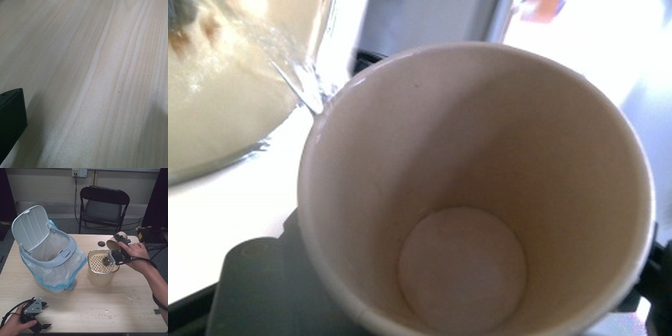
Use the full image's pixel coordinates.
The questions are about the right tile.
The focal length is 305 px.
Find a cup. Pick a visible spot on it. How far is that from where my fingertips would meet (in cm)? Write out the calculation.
Where the fingertips would meet: at (450, 191), depth ≈ 11.2 cm
Cup: at (481, 189), depth ≈ 15.7 cm
Forward = object depth - fingertip depth = 15.7 - 11.2 = 4.5 cm
Right of the fingertips ≈ 1.9 cm
Down from the fingertips ≈ 0.3 cm
Total distance = √(forward² + right² + down²) = √(4.5² + 1.9² + 0.3²) = 4.9 cm
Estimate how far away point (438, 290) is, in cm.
13.6
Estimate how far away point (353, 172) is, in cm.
9.4
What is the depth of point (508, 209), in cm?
15.3
